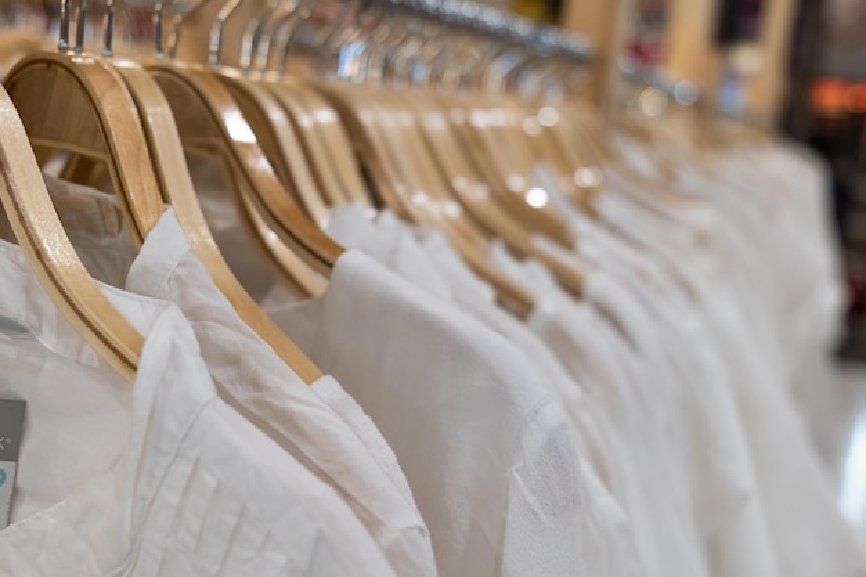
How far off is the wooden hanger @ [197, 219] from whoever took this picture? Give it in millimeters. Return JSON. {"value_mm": 784}
